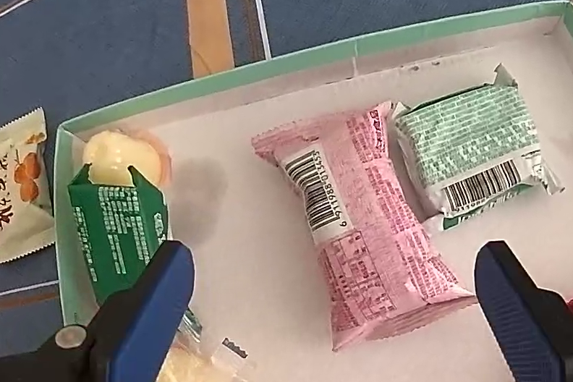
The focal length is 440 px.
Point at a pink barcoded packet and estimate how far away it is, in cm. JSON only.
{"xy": [387, 278], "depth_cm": 16.7}
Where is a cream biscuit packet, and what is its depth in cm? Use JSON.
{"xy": [17, 202], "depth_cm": 21.5}
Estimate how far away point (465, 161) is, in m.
0.190
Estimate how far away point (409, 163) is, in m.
0.199
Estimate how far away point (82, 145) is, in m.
0.230
